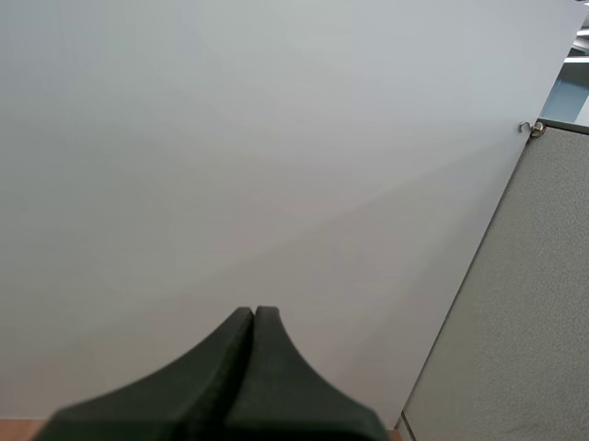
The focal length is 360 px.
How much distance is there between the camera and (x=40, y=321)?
0.52 m

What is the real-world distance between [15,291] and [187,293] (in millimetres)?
234

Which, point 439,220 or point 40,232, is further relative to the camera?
point 439,220

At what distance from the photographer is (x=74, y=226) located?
1.540 ft

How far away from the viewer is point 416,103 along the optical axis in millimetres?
460

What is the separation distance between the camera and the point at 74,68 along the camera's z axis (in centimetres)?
39.3

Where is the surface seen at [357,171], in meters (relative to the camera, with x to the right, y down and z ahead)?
(0.083, -0.072, 0.489)

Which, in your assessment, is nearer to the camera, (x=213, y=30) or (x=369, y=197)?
(x=213, y=30)

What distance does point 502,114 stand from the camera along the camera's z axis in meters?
0.48

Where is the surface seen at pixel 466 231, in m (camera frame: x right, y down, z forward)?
(0.263, 0.011, 0.551)

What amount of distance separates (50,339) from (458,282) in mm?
654

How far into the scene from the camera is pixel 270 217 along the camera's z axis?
501 mm

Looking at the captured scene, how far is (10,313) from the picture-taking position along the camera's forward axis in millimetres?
508

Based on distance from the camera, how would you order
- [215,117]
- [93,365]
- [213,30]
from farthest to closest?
[93,365] → [215,117] → [213,30]

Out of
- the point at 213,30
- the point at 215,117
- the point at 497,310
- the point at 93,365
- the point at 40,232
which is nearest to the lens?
the point at 213,30

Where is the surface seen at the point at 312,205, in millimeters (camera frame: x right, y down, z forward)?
(22, -26, 501)

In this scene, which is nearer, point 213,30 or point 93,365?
point 213,30

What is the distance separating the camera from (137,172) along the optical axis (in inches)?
17.76

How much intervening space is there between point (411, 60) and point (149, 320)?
20.53 inches

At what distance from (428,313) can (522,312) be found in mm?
156

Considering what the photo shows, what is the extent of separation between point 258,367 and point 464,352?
0.60 metres

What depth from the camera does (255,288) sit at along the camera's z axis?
0.55 metres

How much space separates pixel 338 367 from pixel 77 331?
433 mm
